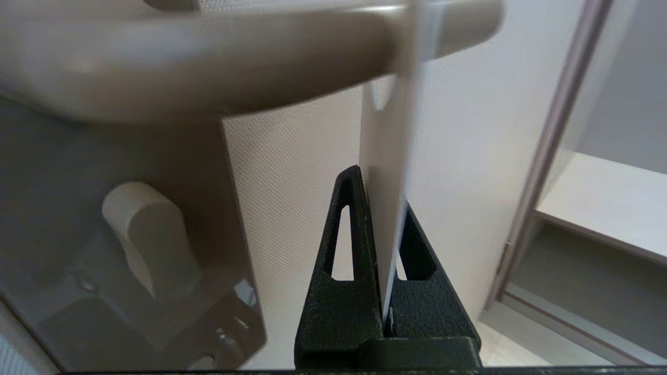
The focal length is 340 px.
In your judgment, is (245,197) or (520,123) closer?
(245,197)

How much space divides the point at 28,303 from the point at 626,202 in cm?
127.8

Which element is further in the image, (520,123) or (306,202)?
(520,123)

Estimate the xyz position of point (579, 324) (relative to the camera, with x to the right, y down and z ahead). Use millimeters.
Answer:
(738, 399, 1009)

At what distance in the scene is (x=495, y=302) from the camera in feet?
3.782

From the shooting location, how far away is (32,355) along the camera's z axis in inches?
5.25

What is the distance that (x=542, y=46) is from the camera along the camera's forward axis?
561 millimetres

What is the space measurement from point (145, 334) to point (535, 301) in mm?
1215

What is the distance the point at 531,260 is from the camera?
1206 mm

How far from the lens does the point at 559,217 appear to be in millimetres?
941

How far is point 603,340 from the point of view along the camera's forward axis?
3.165ft

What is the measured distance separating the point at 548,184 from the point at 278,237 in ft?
3.184

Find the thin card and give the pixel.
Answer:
[388, 182]

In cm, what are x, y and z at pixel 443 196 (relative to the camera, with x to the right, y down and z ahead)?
(14.9, 0.6, 46.1)

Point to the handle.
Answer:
[209,63]

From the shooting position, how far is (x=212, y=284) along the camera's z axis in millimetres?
192

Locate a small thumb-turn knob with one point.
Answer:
(148,235)

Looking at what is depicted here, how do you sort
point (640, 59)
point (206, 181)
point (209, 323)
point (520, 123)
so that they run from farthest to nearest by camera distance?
1. point (640, 59)
2. point (520, 123)
3. point (209, 323)
4. point (206, 181)

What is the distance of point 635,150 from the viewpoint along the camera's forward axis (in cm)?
107.2

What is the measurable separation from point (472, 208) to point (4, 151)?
0.597 metres
